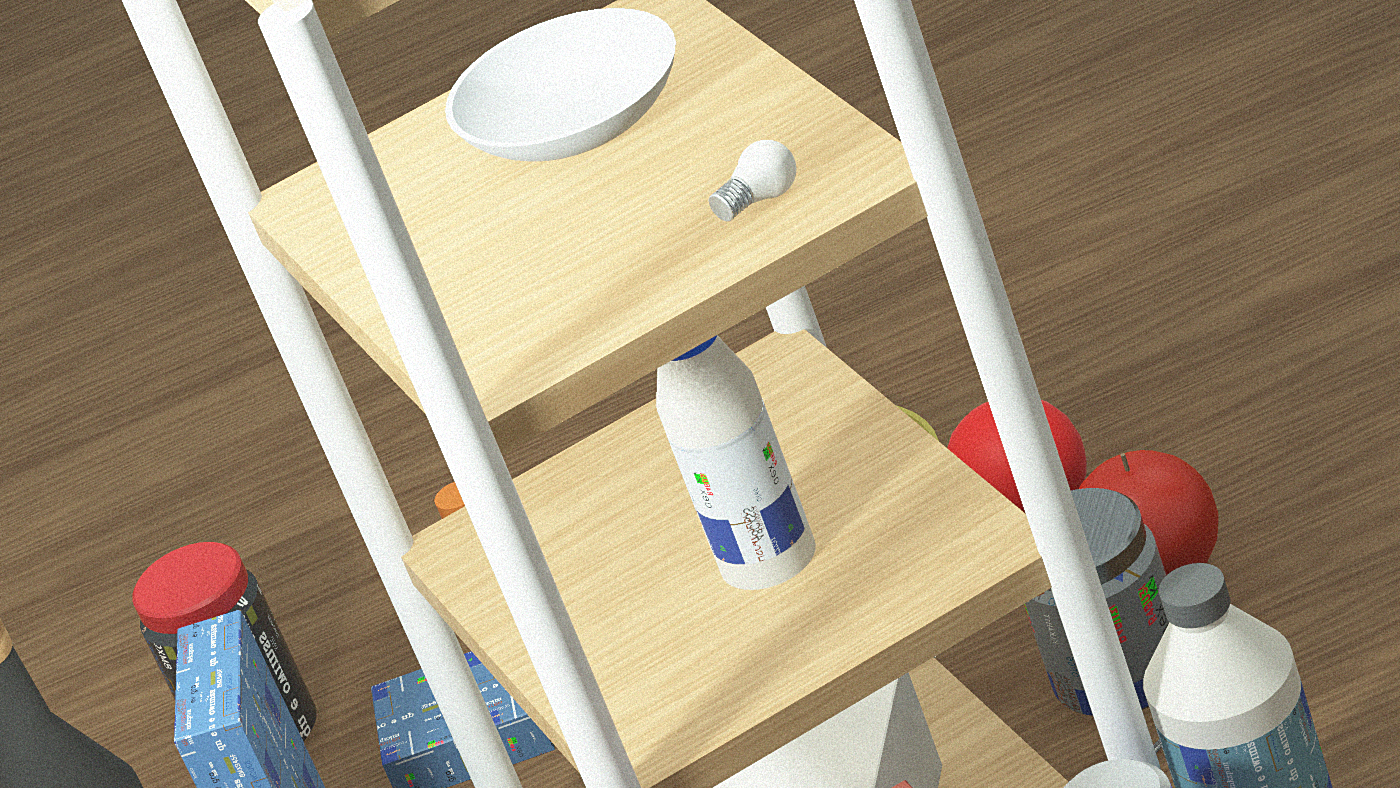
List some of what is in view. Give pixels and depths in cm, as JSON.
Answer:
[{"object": "bowl", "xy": [563, 85], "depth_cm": 187.5}, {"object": "bottle", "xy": [1228, 693], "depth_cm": 187.6}]

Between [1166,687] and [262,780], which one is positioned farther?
[262,780]

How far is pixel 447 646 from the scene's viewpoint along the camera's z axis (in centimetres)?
202.5

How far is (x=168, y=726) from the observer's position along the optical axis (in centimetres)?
232.8

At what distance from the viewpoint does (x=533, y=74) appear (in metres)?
1.879

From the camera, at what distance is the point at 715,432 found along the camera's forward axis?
1.834 m

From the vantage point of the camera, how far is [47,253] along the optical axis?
2809 mm

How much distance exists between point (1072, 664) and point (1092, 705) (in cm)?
17.9

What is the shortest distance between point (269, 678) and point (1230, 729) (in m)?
0.502

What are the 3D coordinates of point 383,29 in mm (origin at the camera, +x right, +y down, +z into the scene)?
(-221, -255, 2920)

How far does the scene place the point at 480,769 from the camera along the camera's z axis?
2.066 m

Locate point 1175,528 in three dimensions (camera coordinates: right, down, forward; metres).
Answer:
(0.240, 0.068, 2.111)

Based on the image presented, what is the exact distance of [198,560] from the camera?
7.339 ft

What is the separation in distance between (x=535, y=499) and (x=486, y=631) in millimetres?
97

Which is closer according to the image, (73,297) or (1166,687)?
(1166,687)

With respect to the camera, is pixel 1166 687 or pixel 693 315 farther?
pixel 1166 687

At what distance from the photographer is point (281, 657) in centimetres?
224.9

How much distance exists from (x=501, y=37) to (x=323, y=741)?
73.1 centimetres
